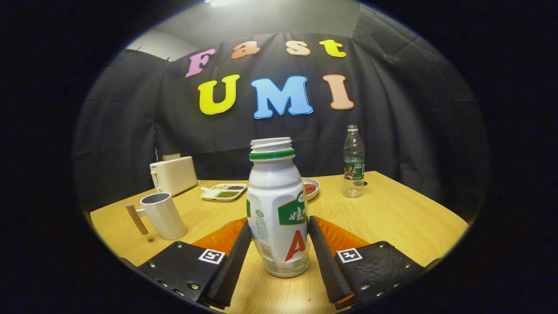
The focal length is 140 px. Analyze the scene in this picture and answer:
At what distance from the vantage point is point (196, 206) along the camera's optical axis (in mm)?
367

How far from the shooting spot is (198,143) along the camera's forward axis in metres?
0.777

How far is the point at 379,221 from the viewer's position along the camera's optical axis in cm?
21.7

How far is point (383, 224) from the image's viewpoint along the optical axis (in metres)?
0.200

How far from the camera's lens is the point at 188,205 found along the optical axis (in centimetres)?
37.0

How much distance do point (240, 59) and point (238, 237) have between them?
104.7cm

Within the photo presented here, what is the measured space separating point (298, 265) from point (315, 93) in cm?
82.0

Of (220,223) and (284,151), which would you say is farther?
(220,223)

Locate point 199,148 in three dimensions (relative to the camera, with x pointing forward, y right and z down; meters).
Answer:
(0.784, -0.517, -0.097)

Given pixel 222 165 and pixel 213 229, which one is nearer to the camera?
pixel 213 229

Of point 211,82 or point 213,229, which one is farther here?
point 211,82

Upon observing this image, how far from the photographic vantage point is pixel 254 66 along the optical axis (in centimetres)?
67.7

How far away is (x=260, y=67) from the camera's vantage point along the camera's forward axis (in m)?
0.675

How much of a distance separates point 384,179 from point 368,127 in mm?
409

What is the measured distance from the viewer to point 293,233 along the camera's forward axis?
0.103 metres

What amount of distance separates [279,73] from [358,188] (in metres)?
0.778

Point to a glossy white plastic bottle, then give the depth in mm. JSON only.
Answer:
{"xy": [279, 213], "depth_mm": 100}

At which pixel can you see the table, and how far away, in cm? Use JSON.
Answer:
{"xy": [392, 217], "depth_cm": 21.2}

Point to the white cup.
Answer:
(162,216)

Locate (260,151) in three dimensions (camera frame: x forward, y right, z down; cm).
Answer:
(10.5, -1.6, -0.9)
